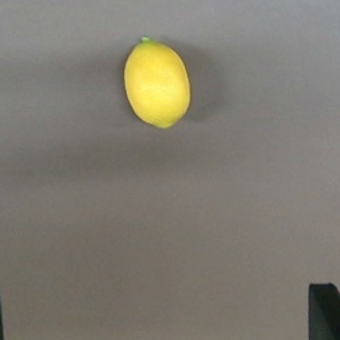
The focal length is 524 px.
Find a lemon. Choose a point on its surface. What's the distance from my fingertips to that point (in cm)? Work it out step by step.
Where the fingertips would meet: pixel (156, 292), depth ≈ 16.4 cm
Lemon: pixel (155, 83), depth ≈ 50.1 cm
Forward = object depth − fingertip depth = 50.1 − 16.4 = 33.7 cm
Right of the fingertips ≈ -2.3 cm
Down from the fingertips ≈ -7.8 cm
Distance = √(forward² + right² + down²) = √(33.7² + (-2.3)² + (-7.8)²) = 34.7 cm
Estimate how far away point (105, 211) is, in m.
0.59
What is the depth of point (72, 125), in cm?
57.6
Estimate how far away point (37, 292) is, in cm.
62.1
